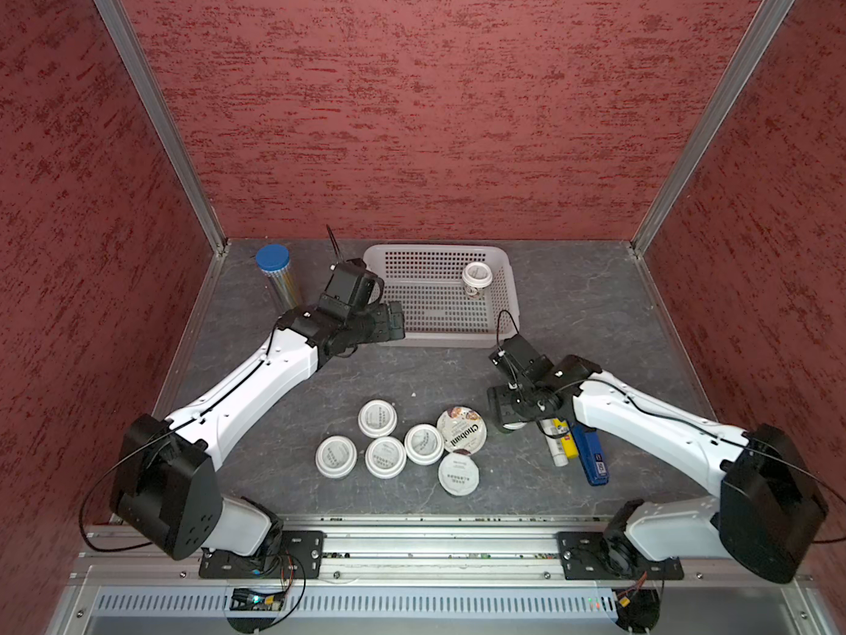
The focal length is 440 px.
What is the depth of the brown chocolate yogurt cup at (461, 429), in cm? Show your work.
Edge pixels: (461, 405), (461, 453)
True size: about 8.9 cm
Apparent size = 453 - 405 = 48 px
Distance = focal length * true size / apparent size = 440 * 8.9 / 48 = 81.6 cm
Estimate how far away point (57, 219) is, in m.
0.701
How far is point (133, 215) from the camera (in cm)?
89.5
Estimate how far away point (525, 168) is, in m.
1.084
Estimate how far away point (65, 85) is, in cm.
71.8
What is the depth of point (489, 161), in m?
1.067
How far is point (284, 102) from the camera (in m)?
0.949
